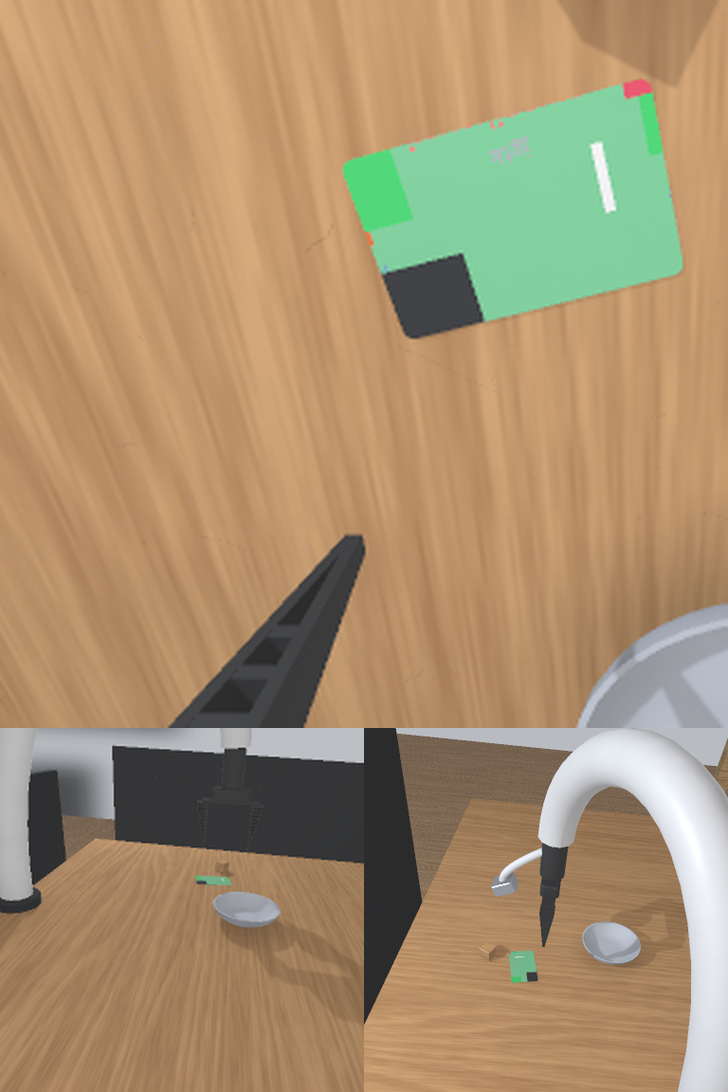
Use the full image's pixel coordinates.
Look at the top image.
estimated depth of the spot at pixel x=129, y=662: 293 millimeters
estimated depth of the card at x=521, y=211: 177 millimeters
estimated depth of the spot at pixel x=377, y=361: 209 millimeters
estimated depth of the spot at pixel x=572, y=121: 163 millimeters
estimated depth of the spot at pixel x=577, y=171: 168 millimeters
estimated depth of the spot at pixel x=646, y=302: 177 millimeters
